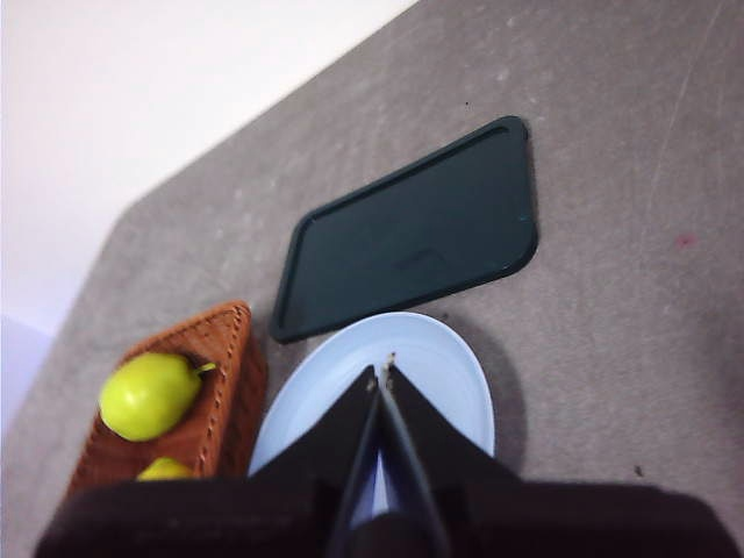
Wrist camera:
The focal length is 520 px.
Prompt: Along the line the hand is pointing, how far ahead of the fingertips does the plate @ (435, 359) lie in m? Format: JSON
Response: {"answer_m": 0.205}

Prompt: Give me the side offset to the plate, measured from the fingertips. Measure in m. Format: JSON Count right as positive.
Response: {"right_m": 0.036}

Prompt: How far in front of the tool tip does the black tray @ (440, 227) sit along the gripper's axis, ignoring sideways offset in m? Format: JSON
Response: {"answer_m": 0.310}

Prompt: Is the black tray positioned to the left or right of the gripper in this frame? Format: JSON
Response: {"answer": "right"}

